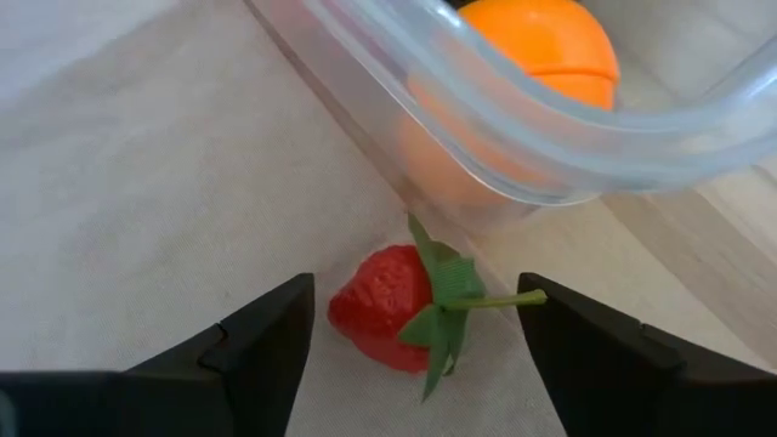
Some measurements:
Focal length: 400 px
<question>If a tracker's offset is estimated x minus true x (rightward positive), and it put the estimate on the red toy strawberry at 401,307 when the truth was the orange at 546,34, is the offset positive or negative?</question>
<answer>Negative.</answer>
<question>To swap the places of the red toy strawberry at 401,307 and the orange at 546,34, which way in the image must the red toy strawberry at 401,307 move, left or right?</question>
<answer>Right.</answer>
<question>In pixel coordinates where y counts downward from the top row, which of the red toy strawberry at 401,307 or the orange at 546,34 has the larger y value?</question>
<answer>The red toy strawberry.</answer>
